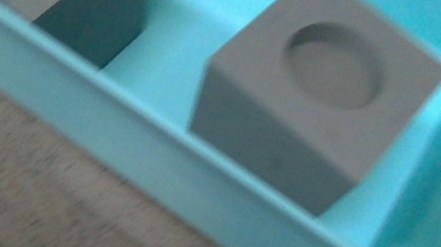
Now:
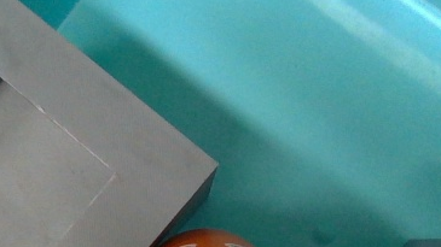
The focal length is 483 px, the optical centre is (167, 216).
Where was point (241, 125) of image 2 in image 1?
[166, 0]
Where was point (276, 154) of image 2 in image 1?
[187, 15]
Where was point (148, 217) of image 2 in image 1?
out of view
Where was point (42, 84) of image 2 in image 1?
out of view
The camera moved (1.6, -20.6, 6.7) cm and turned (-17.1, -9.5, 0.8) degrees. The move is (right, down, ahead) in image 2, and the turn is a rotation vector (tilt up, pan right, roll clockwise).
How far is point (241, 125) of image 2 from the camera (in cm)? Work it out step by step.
Same point in image 1: (166, 0)
Lens distortion: small
Without the rotation = (166, 0) rotated by (17.1, 9.5, -0.8) degrees = (251, -213)
Disparity in y = -213 − 125 = -338 px
Pixels from centre = -213 − 216 = -429 px
Depth = (focal length × move down − pixels from centre × move ahead) / disparity = (483 × (-20.6) − (-429) × 6.7) / (-338) = (-9949.8 − (-2874.3)) / (-338) = -7075.5 / (-338) = 20.9 cm
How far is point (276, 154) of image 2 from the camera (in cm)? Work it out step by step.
Same point in image 1: (187, 15)
Lens distortion: small
Without the rotation = (187, 15) rotated by (17.1, 9.5, -0.8) degrees = (277, -194)
Disparity in y = -194 − 154 = -348 px
Pixels from centre = -194 − 216 = -410 px
Depth = (focal length × move down − pixels from centre × move ahead) / disparity = (483 × (-20.6) − (-410) × 6.7) / (-348) = (-9949.8 − (-2747)) / (-348) = -7202.8 / (-348) = 20.7 cm
